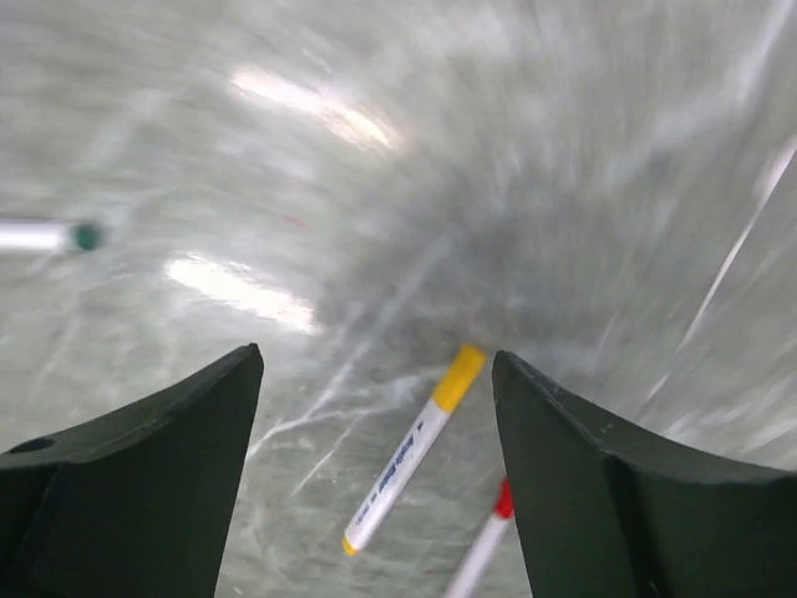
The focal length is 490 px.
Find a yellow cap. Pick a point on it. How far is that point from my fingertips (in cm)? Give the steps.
Where the fingertips would meet: at (377, 360), depth ≈ 14.9 cm
Yellow cap: at (468, 361), depth ≈ 22.3 cm
Forward = object depth - fingertip depth = 22.3 - 14.9 = 7.4 cm
Right of the fingertips ≈ 3.9 cm
Down from the fingertips ≈ 1.0 cm
Total distance = √(forward² + right² + down²) = √(7.4² + 3.9² + 1.0²) = 8.4 cm
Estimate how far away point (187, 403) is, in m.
0.098
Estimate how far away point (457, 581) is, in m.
0.251
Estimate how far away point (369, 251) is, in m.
0.218
